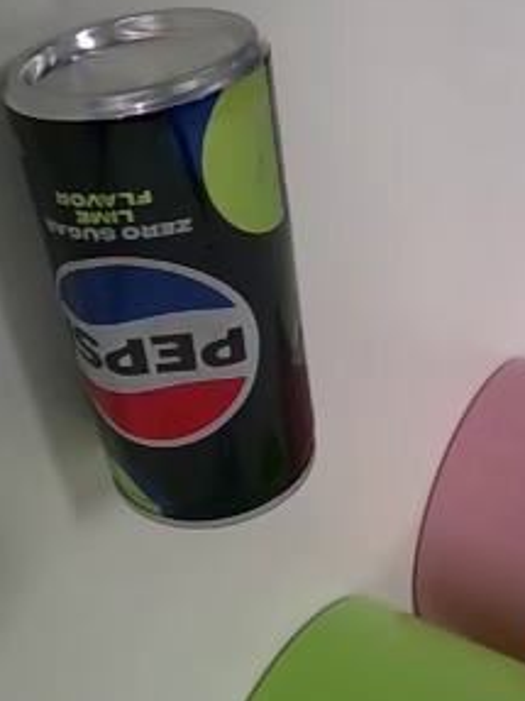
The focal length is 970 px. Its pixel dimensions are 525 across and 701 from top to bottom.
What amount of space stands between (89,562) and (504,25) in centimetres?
26.5

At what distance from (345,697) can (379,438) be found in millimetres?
100

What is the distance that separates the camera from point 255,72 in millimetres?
174

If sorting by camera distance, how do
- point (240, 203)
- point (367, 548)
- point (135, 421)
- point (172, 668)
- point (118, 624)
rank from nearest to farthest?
1. point (240, 203)
2. point (135, 421)
3. point (118, 624)
4. point (172, 668)
5. point (367, 548)

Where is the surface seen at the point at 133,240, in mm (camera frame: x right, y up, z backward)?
(-24, 20, -177)

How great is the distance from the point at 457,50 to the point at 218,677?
0.240m

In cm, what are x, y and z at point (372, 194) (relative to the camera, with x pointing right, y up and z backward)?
(3.7, 5.3, -33.2)

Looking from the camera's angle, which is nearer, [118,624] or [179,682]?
[118,624]

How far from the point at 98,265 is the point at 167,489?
0.194 ft

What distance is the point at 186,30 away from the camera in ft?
0.637

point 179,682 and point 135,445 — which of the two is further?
point 179,682

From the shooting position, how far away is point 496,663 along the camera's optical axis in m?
0.372

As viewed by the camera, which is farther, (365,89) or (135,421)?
(365,89)

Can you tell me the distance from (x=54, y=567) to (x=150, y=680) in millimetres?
72

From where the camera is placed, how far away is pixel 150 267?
0.181 m

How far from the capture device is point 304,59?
0.278 meters

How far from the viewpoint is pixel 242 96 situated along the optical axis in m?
0.173

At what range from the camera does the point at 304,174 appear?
293 millimetres

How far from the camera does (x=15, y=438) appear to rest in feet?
0.726

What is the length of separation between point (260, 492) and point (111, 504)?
0.054 m

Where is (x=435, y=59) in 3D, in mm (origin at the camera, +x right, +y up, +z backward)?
(60, 102, -343)

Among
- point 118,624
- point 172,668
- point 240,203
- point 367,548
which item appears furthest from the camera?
point 367,548

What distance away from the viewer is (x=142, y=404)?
7.94 inches
